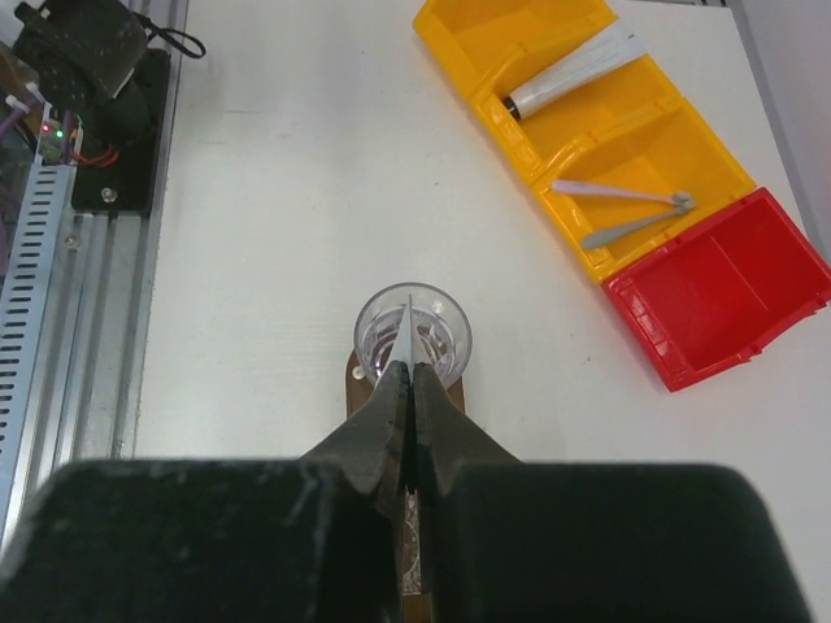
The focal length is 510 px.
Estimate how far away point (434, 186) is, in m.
0.53
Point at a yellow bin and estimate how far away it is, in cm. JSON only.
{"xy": [625, 130], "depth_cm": 49.1}
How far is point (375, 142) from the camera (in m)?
0.54
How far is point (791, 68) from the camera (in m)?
0.63
